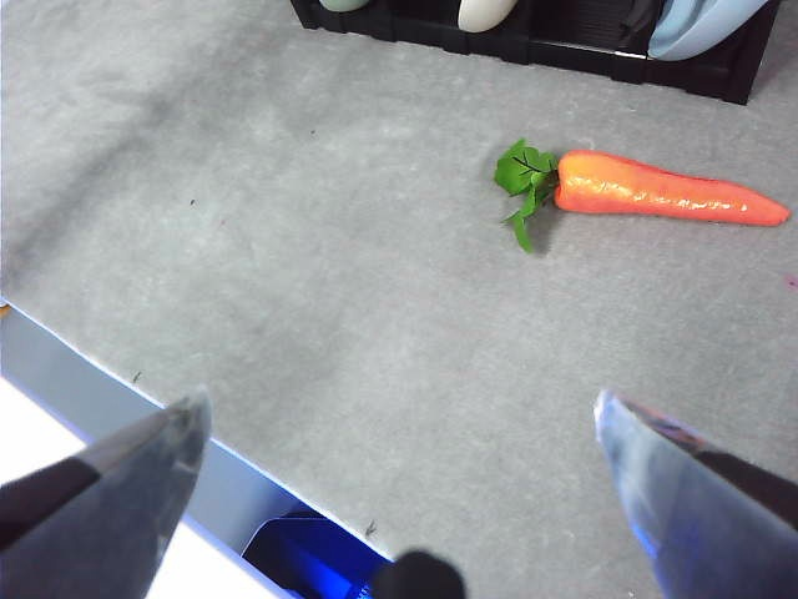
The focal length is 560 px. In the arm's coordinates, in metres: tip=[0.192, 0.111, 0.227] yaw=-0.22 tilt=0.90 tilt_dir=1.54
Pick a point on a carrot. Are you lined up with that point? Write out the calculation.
Carrot: at (591, 181)
Going straight down, the gripper lands at: (488, 527)
Error right in the picture ≈ 0.081 m
Error up in the picture ≈ 0.198 m
Picture right, in the arm's axes = (cos(yaw), sin(yaw)) = (cos(-0.22), sin(-0.22)) = (0.976, -0.218)
Picture up, in the arm's axes = (-sin(yaw), cos(yaw)) = (0.218, 0.976)
Move = error right × picture right + error up × picture up = 0.081 × (0.976, -0.218) + 0.198 × (0.218, 0.976) = (0.122, 0.176) m
Goal = tip + move = (0.192, 0.111) + (0.122, 0.176) = (0.314, 0.287) m
Length of the move = √(0.122² + 0.176²) = 0.214 m
Lined up (within 0.02 m)? 0.214 ≥ 0.02, so no
